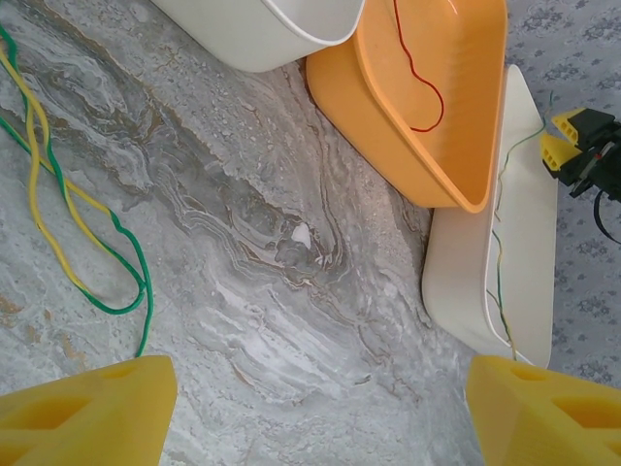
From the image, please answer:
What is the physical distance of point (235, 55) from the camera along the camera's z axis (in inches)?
9.29

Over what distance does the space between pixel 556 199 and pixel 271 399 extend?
57.8 cm

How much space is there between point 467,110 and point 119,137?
41.3 centimetres

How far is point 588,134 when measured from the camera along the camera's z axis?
497 mm

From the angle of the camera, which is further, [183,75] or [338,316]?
[338,316]

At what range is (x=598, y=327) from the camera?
67.9cm

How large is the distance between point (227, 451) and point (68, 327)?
0.127m

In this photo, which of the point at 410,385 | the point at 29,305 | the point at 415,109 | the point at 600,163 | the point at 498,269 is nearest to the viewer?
the point at 29,305

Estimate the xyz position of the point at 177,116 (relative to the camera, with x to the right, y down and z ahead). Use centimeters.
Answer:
(-8.4, -7.1, 23.2)

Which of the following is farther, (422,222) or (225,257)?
(422,222)

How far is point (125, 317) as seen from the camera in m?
0.202

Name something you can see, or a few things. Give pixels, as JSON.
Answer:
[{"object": "green cable", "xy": [126, 267]}, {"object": "yellow cable", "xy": [34, 183]}]

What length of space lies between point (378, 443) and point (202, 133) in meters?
0.312

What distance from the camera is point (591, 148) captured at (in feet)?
1.662

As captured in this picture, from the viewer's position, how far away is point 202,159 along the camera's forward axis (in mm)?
242

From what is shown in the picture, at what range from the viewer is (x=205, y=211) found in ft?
0.791

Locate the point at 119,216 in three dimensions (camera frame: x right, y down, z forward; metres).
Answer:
(-0.105, -0.009, 0.204)

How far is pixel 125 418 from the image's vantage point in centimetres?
7.2
